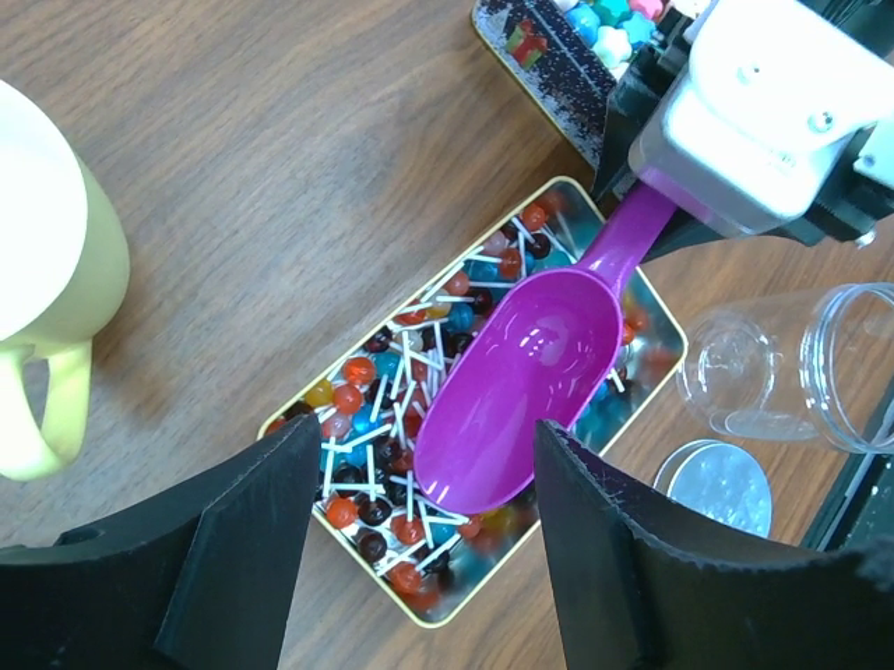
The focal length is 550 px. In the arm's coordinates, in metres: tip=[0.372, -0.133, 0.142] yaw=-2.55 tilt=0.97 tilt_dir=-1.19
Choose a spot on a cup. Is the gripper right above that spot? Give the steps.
Cup: at (63, 244)
Going straight down, the gripper lands at: (363, 412)
Error right in the image ≈ -0.096 m
Error up in the image ≈ 0.049 m
Image right, in the arm's axes = (cos(yaw), sin(yaw)) = (cos(-2.55), sin(-2.55)) = (-0.830, -0.558)
Image up, in the arm's axes = (-sin(yaw), cos(yaw)) = (0.558, -0.830)
Move = error right × image right + error up × image up = -0.096 × (-0.830, -0.558) + 0.049 × (0.558, -0.830) = (0.107, 0.013) m
Target = tip + move = (0.372, -0.133) + (0.107, 0.013) = (0.479, -0.120) m
Distance to move = √(0.107² + 0.013²) = 0.108 m
Lined up (within 0.02 m)? 0.108 ≥ 0.02, so no
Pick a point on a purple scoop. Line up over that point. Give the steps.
Purple scoop: at (545, 349)
Going straight down, the gripper lands at: (363, 412)
Error right in the image ≈ 0.082 m
Error up in the image ≈ 0.030 m
Image right, in the arm's axes = (cos(yaw), sin(yaw)) = (cos(-2.55), sin(-2.55)) = (-0.830, -0.558)
Image up, in the arm's axes = (-sin(yaw), cos(yaw)) = (0.558, -0.830)
Move = error right × image right + error up × image up = 0.082 × (-0.830, -0.558) + 0.030 × (0.558, -0.830) = (-0.051, -0.071) m
Target = tip + move = (0.372, -0.133) + (-0.051, -0.071) = (0.321, -0.204) m
Distance to move = √((-0.051)² + (-0.071)²) = 0.087 m
Lined up already (within 0.02 m)? 0.087 ≥ 0.02, so no
